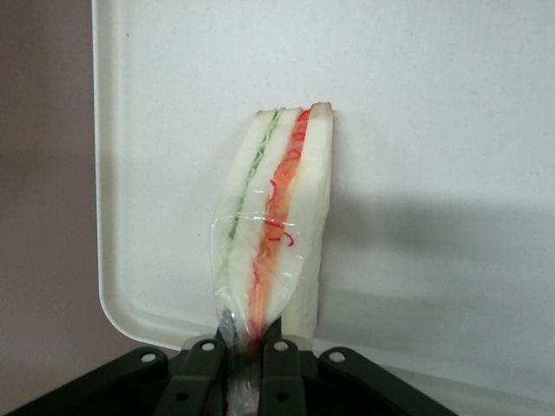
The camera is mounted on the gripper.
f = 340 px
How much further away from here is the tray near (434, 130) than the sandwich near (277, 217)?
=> 41mm
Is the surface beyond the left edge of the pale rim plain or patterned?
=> Plain
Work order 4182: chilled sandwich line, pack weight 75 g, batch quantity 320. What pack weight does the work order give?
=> 75 g
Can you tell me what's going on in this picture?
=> A black gripper is at the end of a plastic-wrapped sandwich with white bread and green and reddish-orange fillings, over a white tray.
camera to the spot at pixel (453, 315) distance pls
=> 208mm
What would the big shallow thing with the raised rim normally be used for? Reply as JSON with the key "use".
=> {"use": "holding or carrying items"}
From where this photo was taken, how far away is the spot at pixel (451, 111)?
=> 183mm
